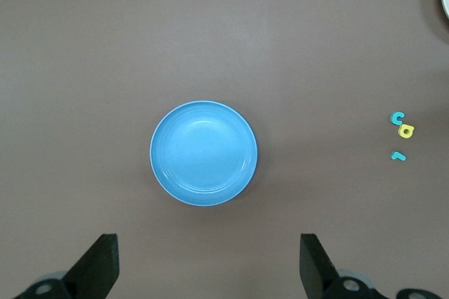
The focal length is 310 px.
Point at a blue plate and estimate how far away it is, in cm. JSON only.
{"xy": [203, 148], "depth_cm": 58.3}
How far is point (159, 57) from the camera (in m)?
0.57
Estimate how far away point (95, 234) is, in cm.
60.8
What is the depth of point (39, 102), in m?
0.58
